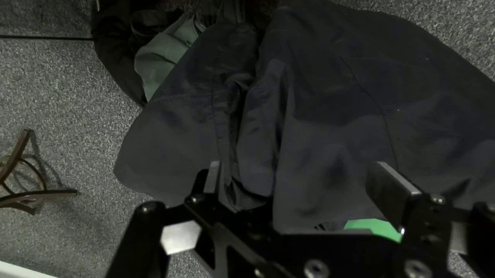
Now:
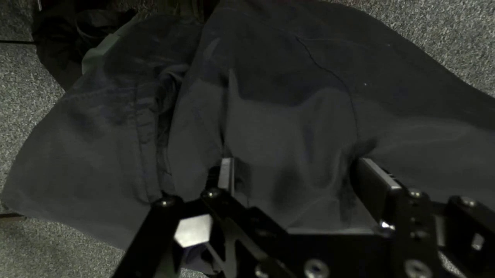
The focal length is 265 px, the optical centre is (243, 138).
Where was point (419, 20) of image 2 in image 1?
[465, 21]
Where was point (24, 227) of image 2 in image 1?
[74, 202]
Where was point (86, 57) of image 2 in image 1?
[138, 54]
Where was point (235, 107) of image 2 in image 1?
[293, 113]
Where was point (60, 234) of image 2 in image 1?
[104, 211]
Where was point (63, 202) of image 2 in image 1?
[156, 179]
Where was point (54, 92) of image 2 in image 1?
[106, 84]
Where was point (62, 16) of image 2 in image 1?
[118, 15]
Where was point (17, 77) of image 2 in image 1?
[75, 69]
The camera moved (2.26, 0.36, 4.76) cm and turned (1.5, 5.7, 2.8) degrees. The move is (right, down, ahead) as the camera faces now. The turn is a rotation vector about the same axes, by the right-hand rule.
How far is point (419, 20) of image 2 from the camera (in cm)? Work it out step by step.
In image 1: (465, 21)
Lens distortion: small
With the camera's turn undone = (465, 21) rotated by (-1.5, -5.7, -2.8) degrees = (416, 28)
Parallax in y = 28 - 20 = 8 px, too small to triangulate
Depth by eye ≈ 80.2 cm
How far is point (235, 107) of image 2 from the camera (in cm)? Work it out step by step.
In image 1: (293, 113)
Lens distortion: small
With the camera's turn undone = (293, 113) rotated by (-1.5, -5.7, -2.8) degrees = (265, 119)
Parallax in x = 265 - 235 = 30 px
Pixels from centre = 265 - 243 = 22 px
Depth = (focal length · move right - pixels from centre · move ahead) / parallax = (265 · 2.26 - 22 · 4.76) / 30 = (598.9 - 104.72) / 30 = 494.18 / 30 = 16.5 cm
